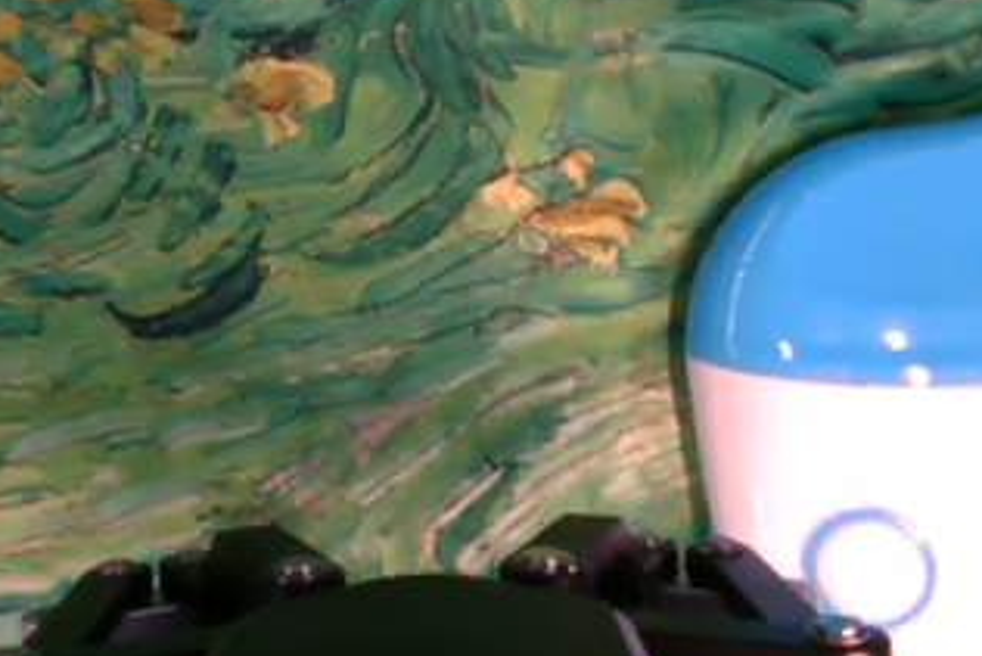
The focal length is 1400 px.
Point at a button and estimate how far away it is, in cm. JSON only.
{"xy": [871, 564], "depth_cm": 29.8}
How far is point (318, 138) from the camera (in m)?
0.32
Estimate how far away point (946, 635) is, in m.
0.30
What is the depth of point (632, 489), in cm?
32.8
